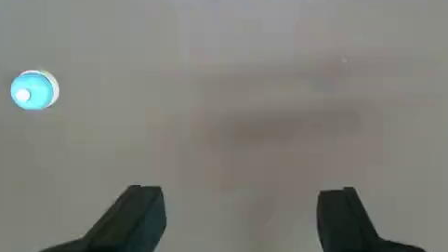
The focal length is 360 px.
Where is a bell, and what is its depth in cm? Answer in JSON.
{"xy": [33, 88], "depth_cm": 54.3}
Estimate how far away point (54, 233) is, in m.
0.629
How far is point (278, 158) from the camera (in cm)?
60.3
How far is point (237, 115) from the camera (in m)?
0.587
